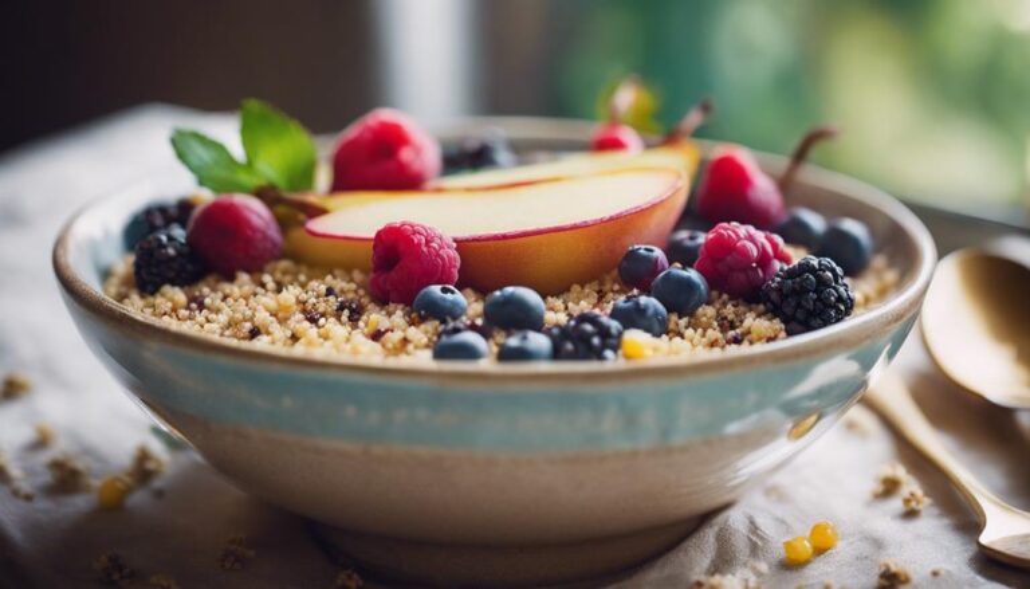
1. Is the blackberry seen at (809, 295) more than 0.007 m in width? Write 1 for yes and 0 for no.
1
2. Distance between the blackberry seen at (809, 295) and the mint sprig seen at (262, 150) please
About 0.139 m.
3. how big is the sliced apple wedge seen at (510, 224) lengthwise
About 0.083 m.
